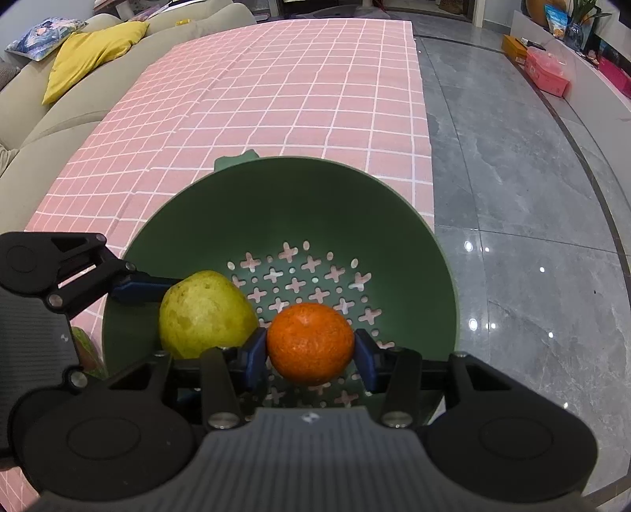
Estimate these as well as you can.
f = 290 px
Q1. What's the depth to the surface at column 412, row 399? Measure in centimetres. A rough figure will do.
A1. Around 7 cm.

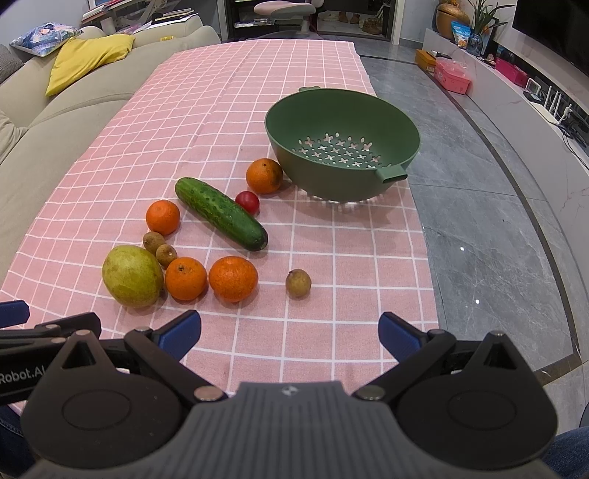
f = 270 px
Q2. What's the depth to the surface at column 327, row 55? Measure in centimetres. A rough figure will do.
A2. Around 69 cm.

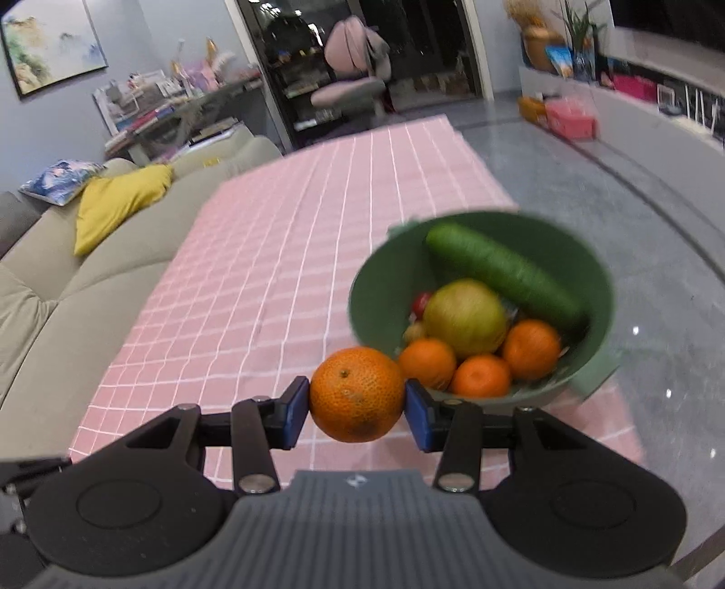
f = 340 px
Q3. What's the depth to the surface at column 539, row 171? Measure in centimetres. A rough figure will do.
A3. Around 128 cm.

